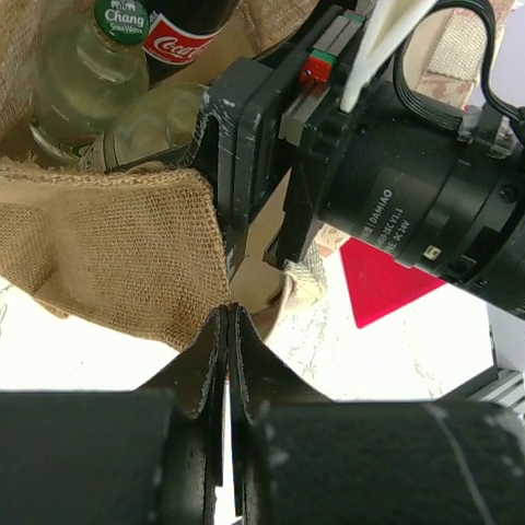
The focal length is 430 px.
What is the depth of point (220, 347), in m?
0.105
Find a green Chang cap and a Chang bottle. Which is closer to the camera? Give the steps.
Green Chang cap: pixel (123, 19), depth ≈ 20.0 cm
Chang bottle: pixel (91, 62), depth ≈ 22.0 cm
Comparison: 20.0 < 22.0
Answer: green Chang cap
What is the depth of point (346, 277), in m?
0.505
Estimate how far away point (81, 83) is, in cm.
23.1
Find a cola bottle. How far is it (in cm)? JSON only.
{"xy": [184, 27], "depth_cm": 24.2}
